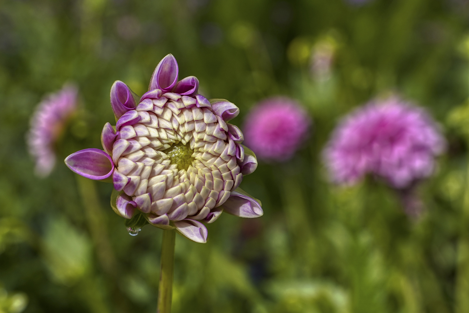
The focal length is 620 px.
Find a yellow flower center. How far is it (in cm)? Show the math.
Position in the image: (180, 155)
Endpoints: (170, 147), (191, 164)
Span in pixels = √((191 - 170)² + (164 - 147)²) = 27 px
Physical span ≈ 1.0 cm
Distance = focal length × physical span / span in pixels = 620 × 1.0 / 27 = 23.0 cm
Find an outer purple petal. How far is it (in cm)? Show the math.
Position in the image: (91, 163)
Endpoints: (65, 159), (113, 167)
Span in pixels = √((113 - 65)² + (167 - 159)²) = 49 px
Physical span ≈ 1.7 cm
Distance = focal length × physical span / span in pixels = 620 × 1.7 / 49 = 21.5 cm
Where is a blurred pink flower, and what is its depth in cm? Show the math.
Position in the image: (384, 143)
Endpoints: (324, 153), (441, 136)
Span in pixels = √((441 - 324)² + (153 - 136)²) = 118 px
Physical span ≈ 8.9 cm
Distance = focal length × physical span / span in pixels = 620 × 8.9 / 118 = 46.8 cm
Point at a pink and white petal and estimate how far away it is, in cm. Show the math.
Position in the image: (243, 204)
Endpoints: (226, 200), (263, 211)
Span in pixels = √((263 - 226)² + (211 - 200)²) = 39 px
Physical span ≈ 1.4 cm
Distance = focal length × physical span / span in pixels = 620 × 1.4 / 39 = 22.3 cm
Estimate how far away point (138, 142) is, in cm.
22.4
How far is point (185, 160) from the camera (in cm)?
23.1
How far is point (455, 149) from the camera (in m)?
0.616
